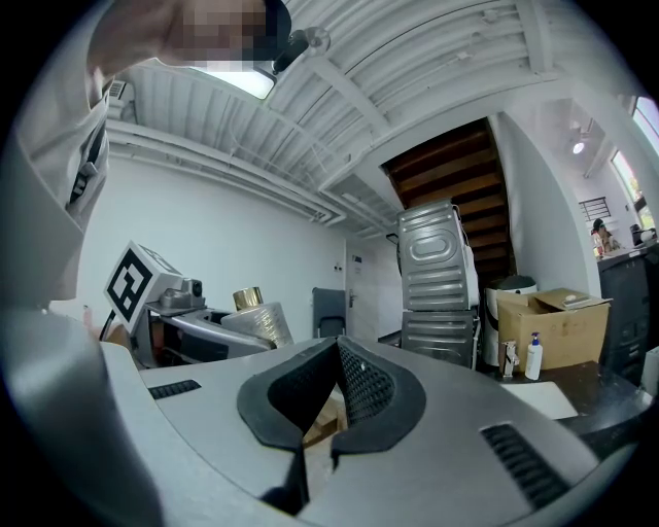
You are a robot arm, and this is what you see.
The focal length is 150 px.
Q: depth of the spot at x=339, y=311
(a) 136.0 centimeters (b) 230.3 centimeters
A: b
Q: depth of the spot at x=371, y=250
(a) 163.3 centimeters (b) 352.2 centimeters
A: b
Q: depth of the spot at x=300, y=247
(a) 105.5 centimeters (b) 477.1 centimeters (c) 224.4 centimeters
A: c
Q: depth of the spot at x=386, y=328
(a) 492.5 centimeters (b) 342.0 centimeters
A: b
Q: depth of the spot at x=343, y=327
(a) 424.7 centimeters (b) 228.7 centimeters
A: b
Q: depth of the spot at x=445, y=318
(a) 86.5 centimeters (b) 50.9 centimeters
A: a
